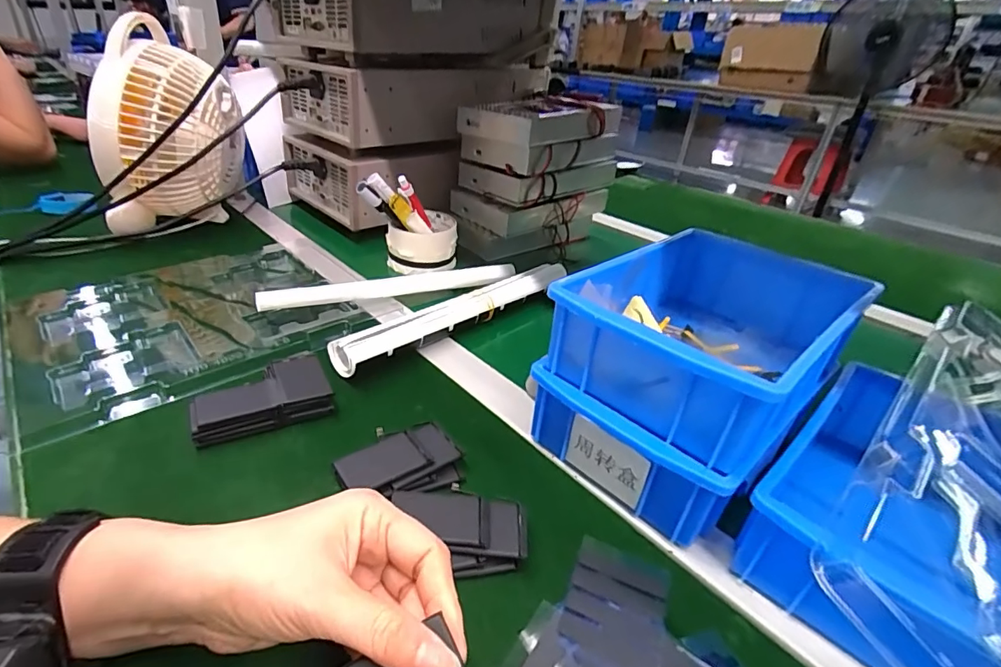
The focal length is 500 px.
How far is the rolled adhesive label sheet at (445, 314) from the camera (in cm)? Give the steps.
Opposite edges: (330, 363), (566, 269)
Real size: about 24.8 cm
Size in pixels = sqrt((566 - 330)^2 + (363 - 269)^2) = 254 px
Distance from the camera = focal length * real size / size in pixels = 500 * 24.8 / 254 = 48.8 cm
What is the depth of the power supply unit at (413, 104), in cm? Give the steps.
Opposite edges: (281, 77), (545, 84)
Real size: about 39.2 cm
Size in pixels = sqrt((545 - 281)^2 + (84 - 77)^2) = 264 px
Distance from the camera = focal length * real size / size in pixels = 500 * 39.2 / 264 = 74.2 cm
